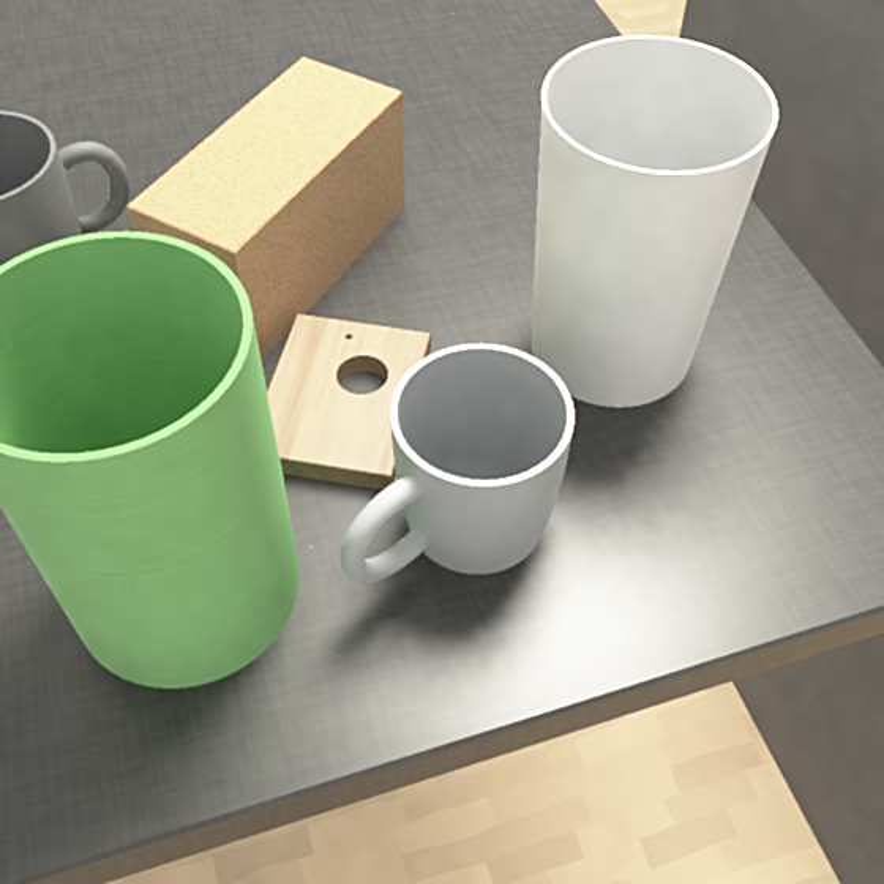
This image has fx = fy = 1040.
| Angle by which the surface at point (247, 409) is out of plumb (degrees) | 0 |
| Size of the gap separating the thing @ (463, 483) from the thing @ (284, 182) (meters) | 0.11 |
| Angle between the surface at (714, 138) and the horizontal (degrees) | 88 |
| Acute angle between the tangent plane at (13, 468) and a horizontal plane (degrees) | 90 |
